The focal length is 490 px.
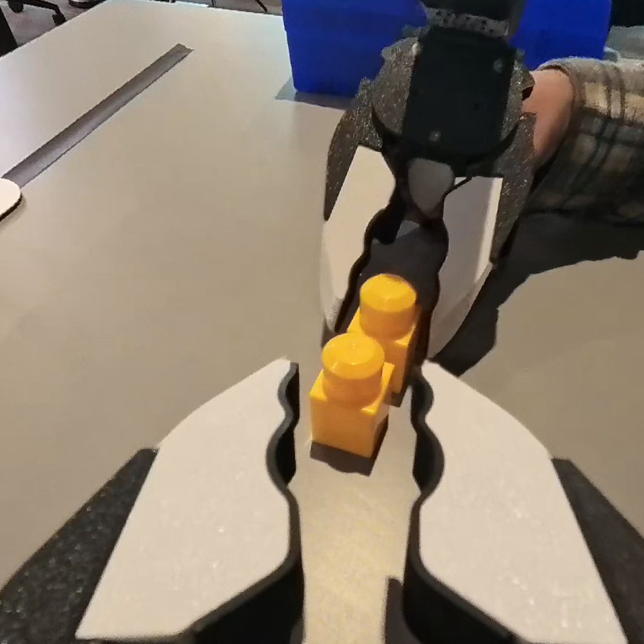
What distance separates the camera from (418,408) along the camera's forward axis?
0.12m

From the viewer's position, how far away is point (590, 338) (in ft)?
0.94

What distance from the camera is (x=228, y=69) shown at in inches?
23.16

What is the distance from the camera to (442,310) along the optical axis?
0.25 m

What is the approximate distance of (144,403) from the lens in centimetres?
26.2

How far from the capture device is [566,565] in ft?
0.21

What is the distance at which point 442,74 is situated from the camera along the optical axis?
0.833ft

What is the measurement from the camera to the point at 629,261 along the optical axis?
0.34 m

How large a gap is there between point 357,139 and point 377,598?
0.719 ft

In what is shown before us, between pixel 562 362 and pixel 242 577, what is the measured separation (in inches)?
10.22

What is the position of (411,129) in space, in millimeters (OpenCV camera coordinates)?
(46, -91, 255)

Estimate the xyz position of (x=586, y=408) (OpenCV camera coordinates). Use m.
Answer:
(0.145, 0.048, 0.250)

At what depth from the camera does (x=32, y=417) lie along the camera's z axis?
0.26 metres

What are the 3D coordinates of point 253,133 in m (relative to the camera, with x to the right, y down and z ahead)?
(-0.057, -0.163, 0.482)
